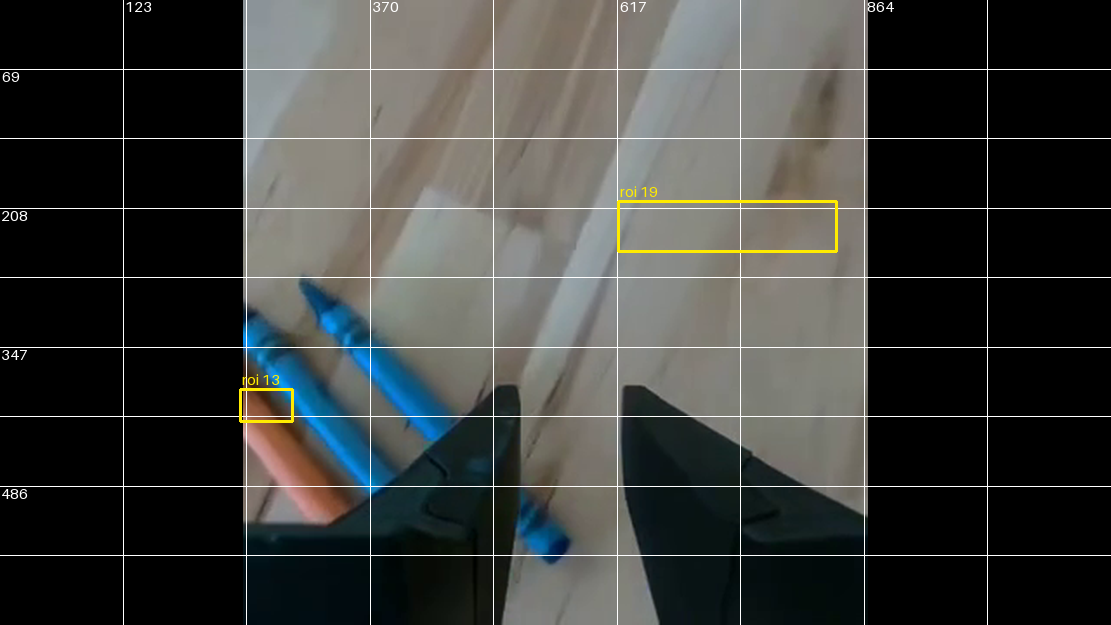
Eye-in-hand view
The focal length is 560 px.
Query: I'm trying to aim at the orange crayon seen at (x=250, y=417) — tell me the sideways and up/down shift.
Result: left: 0.075m and down: 0.013m
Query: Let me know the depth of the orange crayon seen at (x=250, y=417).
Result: approximately 0.133m
